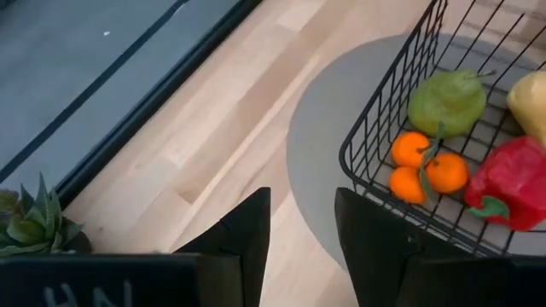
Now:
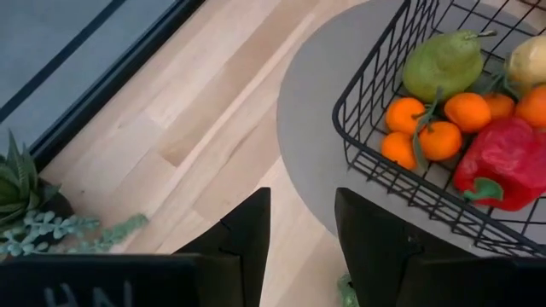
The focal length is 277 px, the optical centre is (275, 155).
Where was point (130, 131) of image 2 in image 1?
[148, 170]
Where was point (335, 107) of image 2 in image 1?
[341, 148]
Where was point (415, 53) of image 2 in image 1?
[417, 90]
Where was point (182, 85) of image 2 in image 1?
[197, 126]
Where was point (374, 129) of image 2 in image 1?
[382, 163]
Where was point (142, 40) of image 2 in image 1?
[160, 85]
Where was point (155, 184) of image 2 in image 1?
[170, 222]
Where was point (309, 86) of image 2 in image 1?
[316, 123]
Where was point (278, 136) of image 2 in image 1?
[288, 172]
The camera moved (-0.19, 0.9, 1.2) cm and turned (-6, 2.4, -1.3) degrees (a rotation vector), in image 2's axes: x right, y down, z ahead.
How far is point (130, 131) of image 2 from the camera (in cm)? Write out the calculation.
Same point in image 1: (148, 170)
Lens distortion: small
Without the rotation = (148, 170) rotated by (6, -2.4, 1.3) degrees = (134, 138)
Parallax in y = 138 - 131 = 7 px, too small to triangulate
Depth ≈ 37.0 cm
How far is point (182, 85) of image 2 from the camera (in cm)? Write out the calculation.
Same point in image 1: (197, 126)
Lens distortion: small
Without the rotation = (197, 126) rotated by (6, -2.4, 1.3) degrees = (184, 94)
Parallax in y = 94 - 85 = 9 px, too small to triangulate
Depth ≈ 38.8 cm
